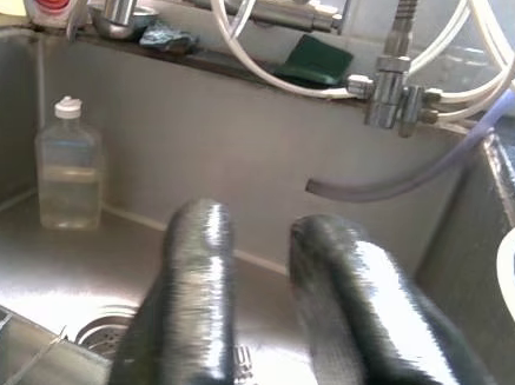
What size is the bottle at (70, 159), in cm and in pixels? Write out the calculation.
Real span ≈ 17.3 cm
Edges: (70, 95), (70, 228)
Apparent span = 228 − 95 = 133 px
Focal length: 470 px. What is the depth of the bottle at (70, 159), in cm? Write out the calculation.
Depth = focal length × real span / apparent span = 470 × 17.3 / 133 = 61.1 cm
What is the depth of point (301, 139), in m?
0.51
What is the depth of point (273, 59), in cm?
53.7
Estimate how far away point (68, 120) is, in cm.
55.3
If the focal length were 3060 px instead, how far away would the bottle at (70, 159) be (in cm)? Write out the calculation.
Depth = focal length × real span / apparent span = 3060 × 17.3 / 133 = 398.0 cm
